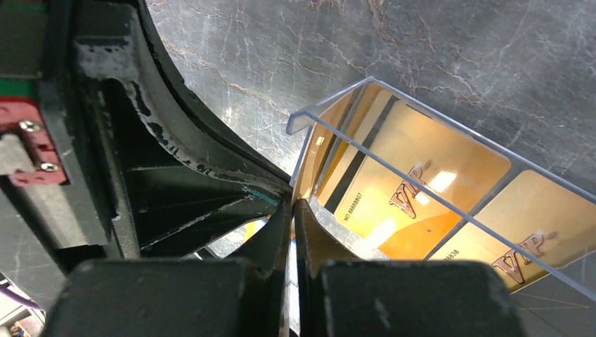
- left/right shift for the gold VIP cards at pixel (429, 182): 6.5 cm right
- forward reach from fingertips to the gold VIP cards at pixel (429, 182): 0.7 cm
